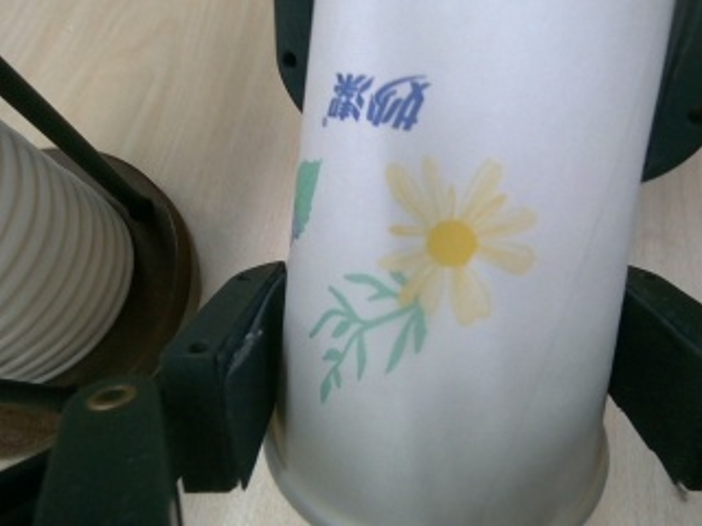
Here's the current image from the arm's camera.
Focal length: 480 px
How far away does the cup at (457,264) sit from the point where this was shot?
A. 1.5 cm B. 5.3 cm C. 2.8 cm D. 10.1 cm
B.
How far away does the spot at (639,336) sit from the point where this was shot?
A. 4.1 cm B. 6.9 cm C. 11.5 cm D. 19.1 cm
B.
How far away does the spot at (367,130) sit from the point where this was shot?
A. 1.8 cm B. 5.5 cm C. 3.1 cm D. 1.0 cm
B.
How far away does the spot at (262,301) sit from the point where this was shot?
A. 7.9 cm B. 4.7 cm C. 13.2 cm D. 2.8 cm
A.
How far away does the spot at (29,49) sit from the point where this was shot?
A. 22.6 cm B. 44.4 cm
A.
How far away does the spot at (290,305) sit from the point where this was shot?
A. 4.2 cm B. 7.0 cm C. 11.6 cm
B.
